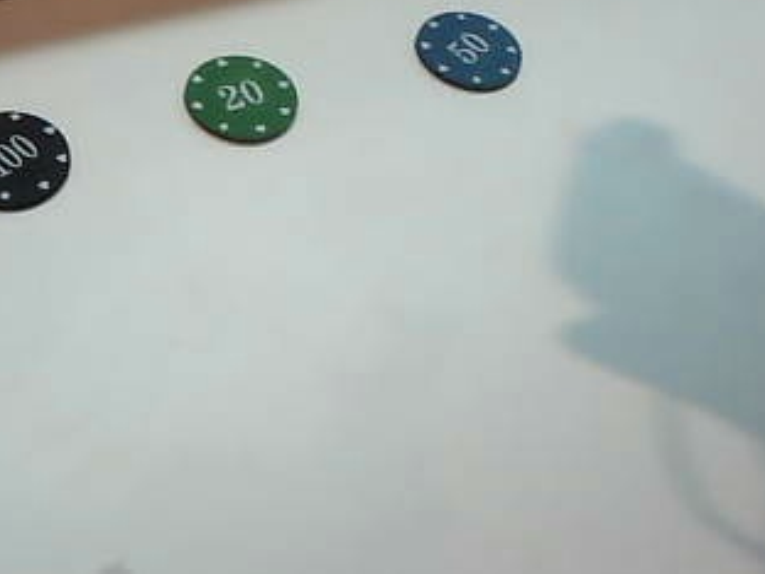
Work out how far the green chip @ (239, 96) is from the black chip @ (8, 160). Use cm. Estimated: 8 cm.
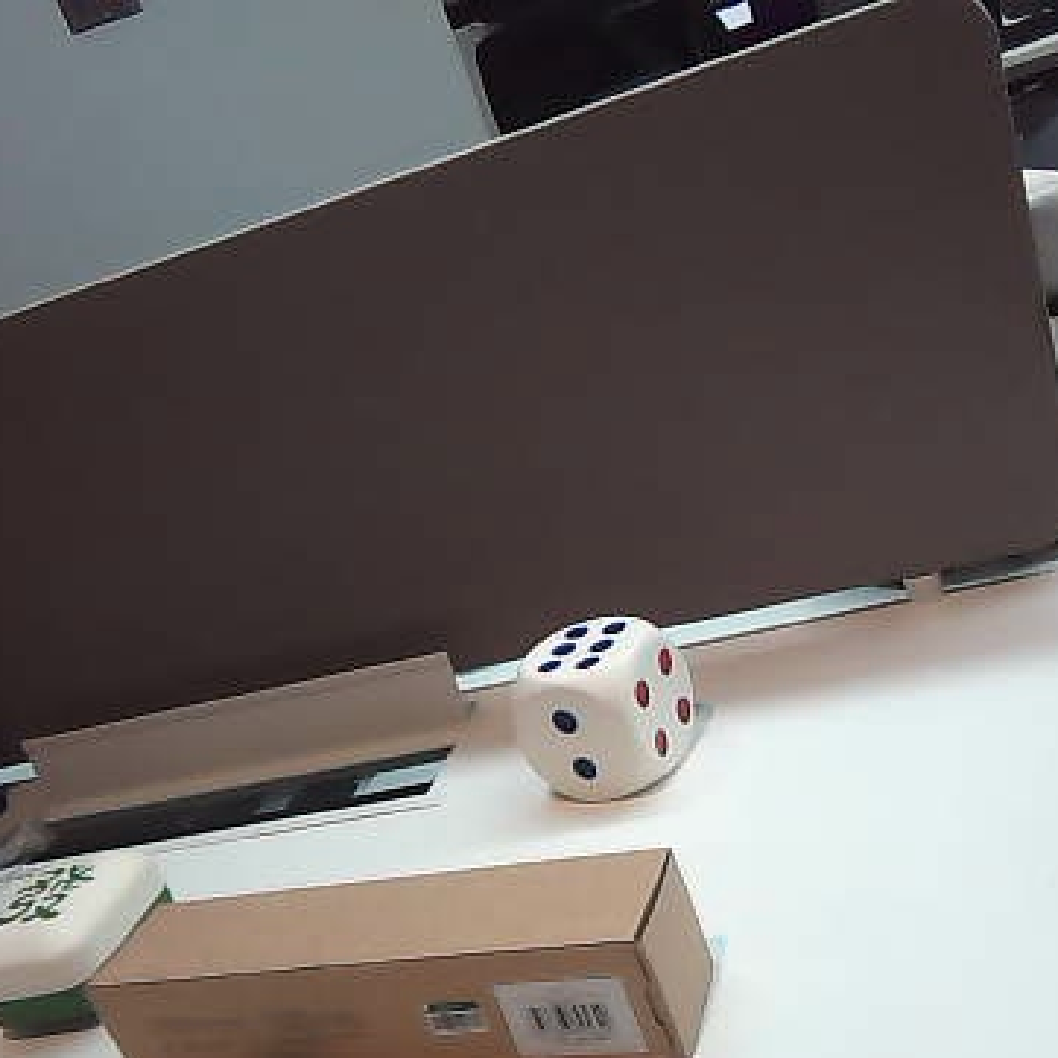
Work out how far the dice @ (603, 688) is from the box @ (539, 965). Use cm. Estimated: 21 cm.
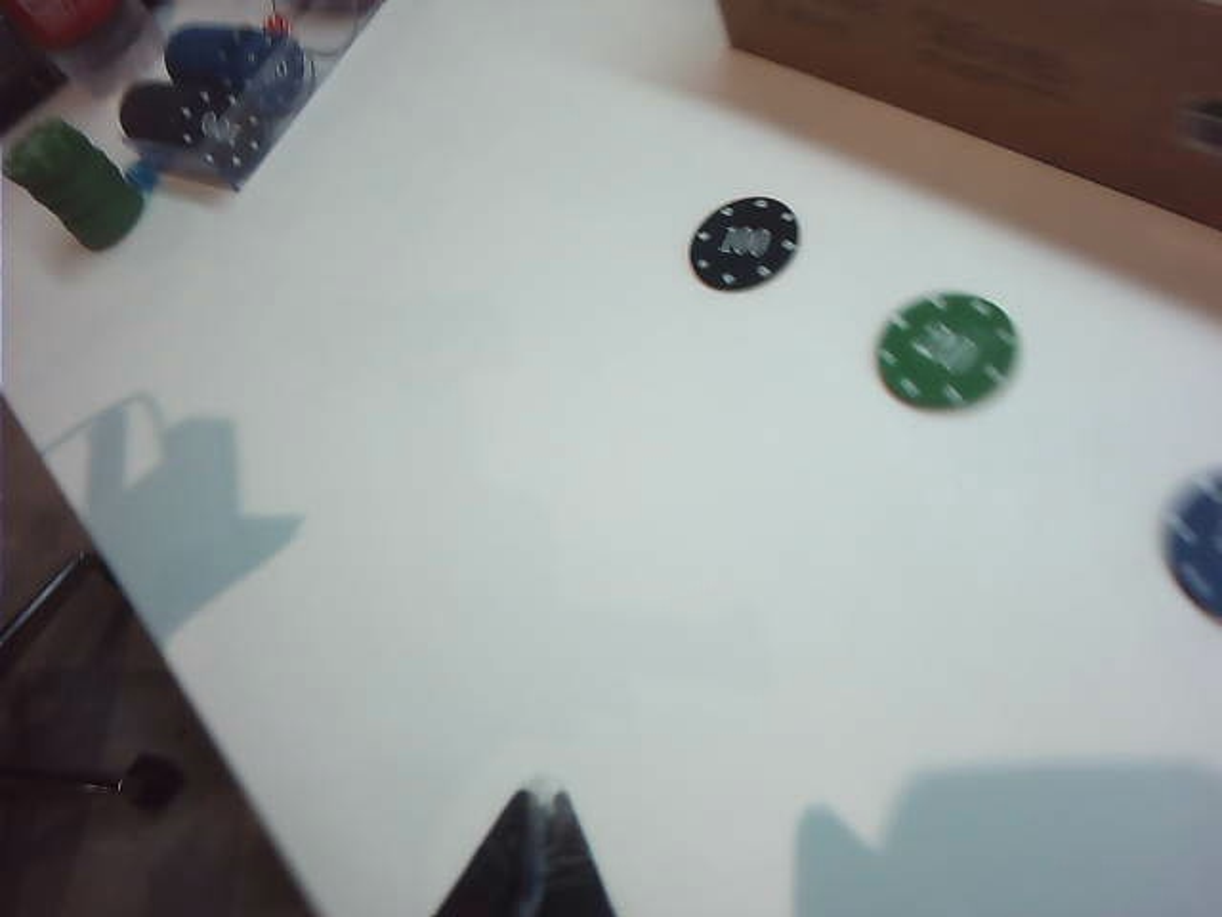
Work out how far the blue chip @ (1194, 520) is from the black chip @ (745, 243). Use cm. Estimated: 16 cm.
